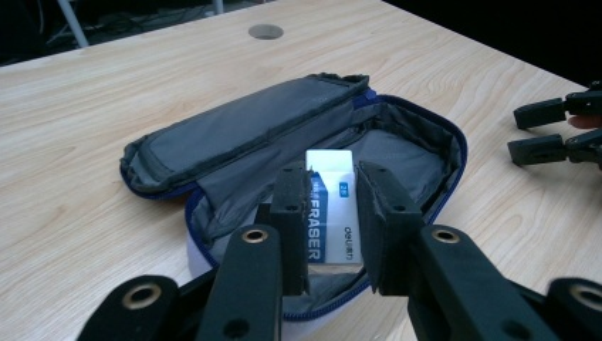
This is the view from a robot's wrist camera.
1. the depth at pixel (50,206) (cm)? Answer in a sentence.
From the lens, pixel (50,206) is about 22.8 centimetres away.
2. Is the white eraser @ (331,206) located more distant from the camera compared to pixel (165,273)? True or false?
false
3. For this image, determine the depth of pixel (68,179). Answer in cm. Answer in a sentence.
Seen from the camera, pixel (68,179) lies at a depth of 24.6 centimetres.
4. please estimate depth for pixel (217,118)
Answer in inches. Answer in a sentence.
The camera sees pixel (217,118) at a depth of 10.7 inches.
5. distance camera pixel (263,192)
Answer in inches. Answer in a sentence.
Pixel (263,192) is at a depth of 9.4 inches.
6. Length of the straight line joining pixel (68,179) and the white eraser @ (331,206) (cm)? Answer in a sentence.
The white eraser @ (331,206) lies at a distance from pixel (68,179) of about 24.1 centimetres.
